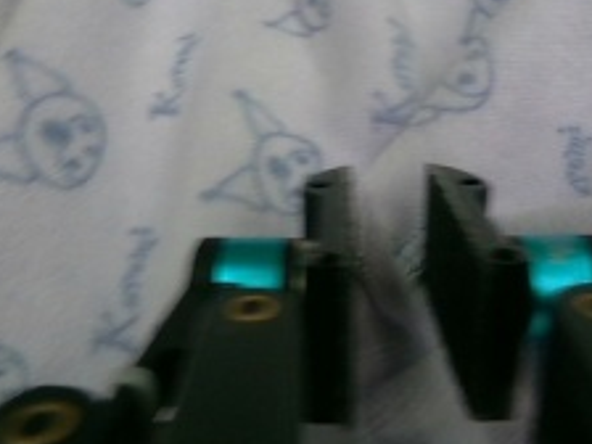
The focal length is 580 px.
1. is the point at <389, 117> closer than 9 cm to the camera
no
2. Does the camera see the point at <484, 231> from a shorter distance than the point at <416, 408>?
yes
3. What's the depth of the point at <440, 202> in this frame, in centimetres? Reply in plain English.
The estimated depth of the point at <440, 202> from the camera is 9.7 cm.
4. what is distance between the point at <307, 252> and the point at <389, 117>
[centimetres] Reply in plain English.
The distance from the point at <307, 252> to the point at <389, 117> is 8.6 cm.
5. What distance separates the point at <270, 96> from the camera, in centimetres? Reply in plain English.
The camera is separated from the point at <270, 96> by 16.5 cm.
6. What's the distance to the point at <395, 313> from the camera position, in centimetres? Reply in plain English.
From where the picture was taken, the point at <395, 313> is about 12.8 cm away.
7. What depth does the camera see the point at <307, 252> at, in centimetres? Reply in plain English.
The range from the camera to the point at <307, 252> is 8.5 cm.
8. How far would I have to move to get from the point at <270, 96> to the point at <440, 202> in a straight line, in centimetres? Reply in plain English.
The point at <270, 96> and the point at <440, 202> sit about 8.2 cm from each other.
